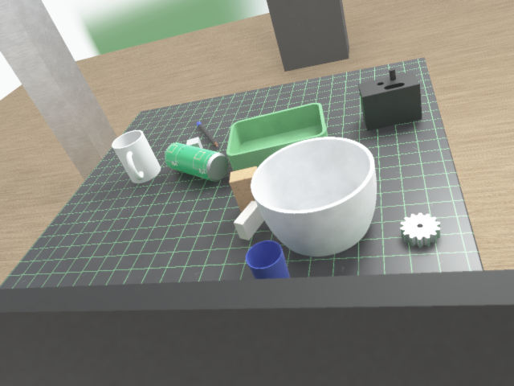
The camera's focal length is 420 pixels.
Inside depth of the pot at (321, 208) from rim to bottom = 9cm
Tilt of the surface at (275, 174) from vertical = 4 degrees
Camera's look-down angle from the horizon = 35 degrees
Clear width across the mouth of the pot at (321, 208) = 16cm
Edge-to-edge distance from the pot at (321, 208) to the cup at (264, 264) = 2cm
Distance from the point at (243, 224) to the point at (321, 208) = 15cm
